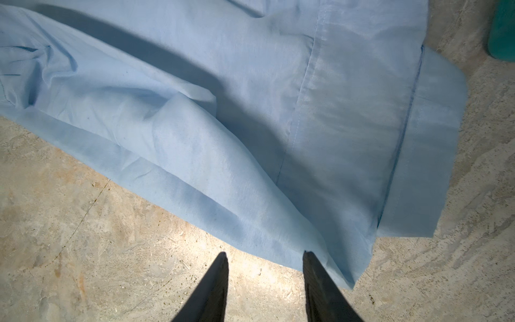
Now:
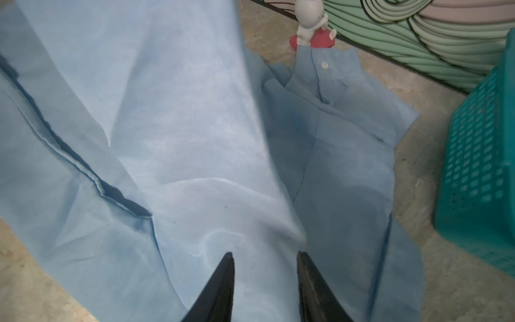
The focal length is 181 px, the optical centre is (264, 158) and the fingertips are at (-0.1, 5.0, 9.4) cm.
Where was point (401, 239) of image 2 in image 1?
[438, 66]
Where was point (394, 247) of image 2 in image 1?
[428, 77]
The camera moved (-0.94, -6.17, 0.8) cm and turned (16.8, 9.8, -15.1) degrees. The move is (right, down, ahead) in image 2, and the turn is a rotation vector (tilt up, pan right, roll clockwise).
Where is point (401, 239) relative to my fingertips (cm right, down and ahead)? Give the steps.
In image 1: (438, 66)
Lens distortion: small, but non-square pixels can throw off triangulation
Estimated depth ~ 18.1 cm
Right of the camera ~ 13.7 cm
Down from the camera ~ 7.6 cm
Offset = (right, down, depth) - fingertips = (13.7, 7.6, 18.1) - (-0.1, 5.0, 9.4) = (13.8, 2.6, 8.7) cm
Between the fingers? no
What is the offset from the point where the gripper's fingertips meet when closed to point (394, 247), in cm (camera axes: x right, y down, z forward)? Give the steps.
In image 1: (428, 77)
Lens distortion: small, but non-square pixels can throw off triangulation
Estimated depth ~ 17.5 cm
Right of the camera ~ 12.6 cm
Down from the camera ~ 8.1 cm
Offset = (right, down, depth) - fingertips = (12.6, 8.1, 17.5) - (-0.1, 5.0, 9.4) = (12.7, 3.1, 8.1) cm
Between the fingers? no
